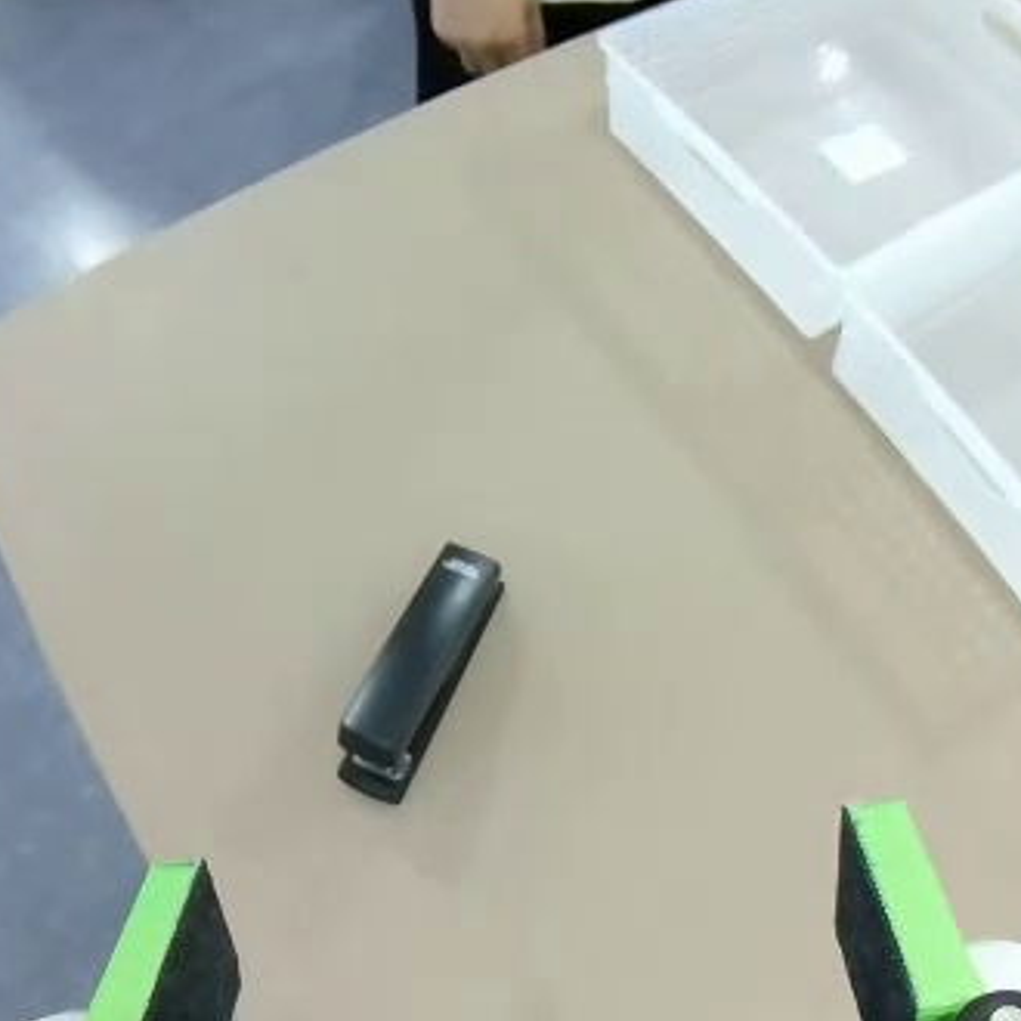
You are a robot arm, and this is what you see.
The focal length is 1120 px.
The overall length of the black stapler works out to 11.9cm.
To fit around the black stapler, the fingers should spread 3.6cm.
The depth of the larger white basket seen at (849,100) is 67.4cm.
